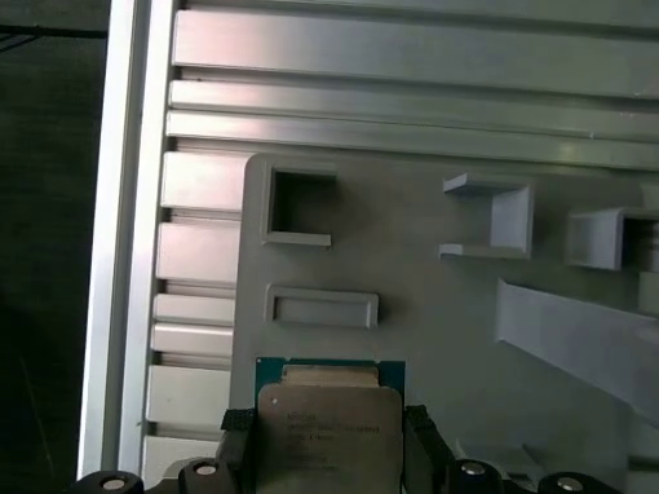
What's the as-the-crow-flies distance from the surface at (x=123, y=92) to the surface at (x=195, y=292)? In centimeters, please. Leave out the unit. 11.9
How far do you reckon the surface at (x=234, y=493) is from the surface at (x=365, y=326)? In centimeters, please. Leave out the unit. 17.4
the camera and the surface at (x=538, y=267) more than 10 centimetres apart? yes
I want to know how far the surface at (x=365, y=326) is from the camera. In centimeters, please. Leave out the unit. 27.1
